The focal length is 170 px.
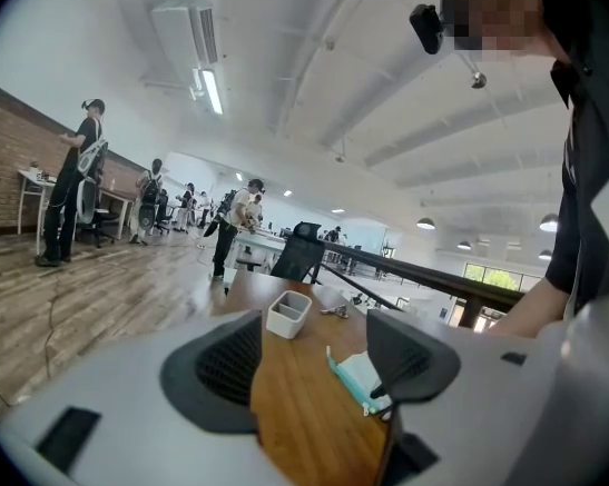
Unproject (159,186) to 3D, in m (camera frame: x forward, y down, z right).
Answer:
(2.498, -1.009, -2.747)

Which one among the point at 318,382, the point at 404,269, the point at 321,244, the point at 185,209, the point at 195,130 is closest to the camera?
the point at 318,382

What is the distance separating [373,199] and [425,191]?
5.595 feet

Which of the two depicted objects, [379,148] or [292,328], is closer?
[292,328]

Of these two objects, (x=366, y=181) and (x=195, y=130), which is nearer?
(x=195, y=130)

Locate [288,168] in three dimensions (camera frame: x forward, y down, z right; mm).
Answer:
(4102, -1949, -422)

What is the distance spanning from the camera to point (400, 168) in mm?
4020

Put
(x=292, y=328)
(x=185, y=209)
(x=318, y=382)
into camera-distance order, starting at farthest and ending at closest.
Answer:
(x=185, y=209) → (x=292, y=328) → (x=318, y=382)

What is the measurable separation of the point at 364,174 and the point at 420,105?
2690 millimetres

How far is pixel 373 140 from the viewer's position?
3412mm

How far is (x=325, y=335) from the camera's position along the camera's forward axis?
0.498 meters

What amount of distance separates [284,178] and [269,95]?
201.2cm

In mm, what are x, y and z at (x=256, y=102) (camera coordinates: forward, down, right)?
(2780, -2936, -1055)

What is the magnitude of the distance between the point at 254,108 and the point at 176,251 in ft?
11.290

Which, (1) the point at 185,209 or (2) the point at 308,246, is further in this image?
(1) the point at 185,209

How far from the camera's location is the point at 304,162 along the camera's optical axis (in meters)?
4.164

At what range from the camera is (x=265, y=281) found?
849 mm

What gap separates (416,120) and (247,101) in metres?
3.487

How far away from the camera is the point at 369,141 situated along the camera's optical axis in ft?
11.455

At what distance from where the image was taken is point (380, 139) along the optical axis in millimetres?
3293

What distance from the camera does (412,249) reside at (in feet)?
17.279

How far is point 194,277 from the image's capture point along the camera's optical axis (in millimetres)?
2204

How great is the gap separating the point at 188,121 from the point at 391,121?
15.947ft
